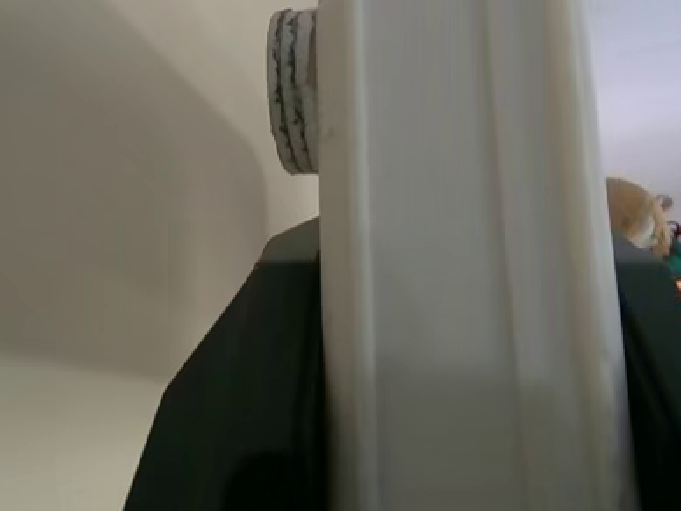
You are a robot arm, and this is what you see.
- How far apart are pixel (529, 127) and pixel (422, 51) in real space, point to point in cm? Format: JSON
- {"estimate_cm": 1.3}
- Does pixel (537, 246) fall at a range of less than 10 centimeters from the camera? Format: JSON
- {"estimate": true}
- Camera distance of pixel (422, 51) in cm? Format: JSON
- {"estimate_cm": 6.8}
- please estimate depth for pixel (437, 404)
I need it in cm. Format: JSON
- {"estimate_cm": 6.2}
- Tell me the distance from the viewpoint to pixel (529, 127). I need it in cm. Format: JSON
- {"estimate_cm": 6.5}
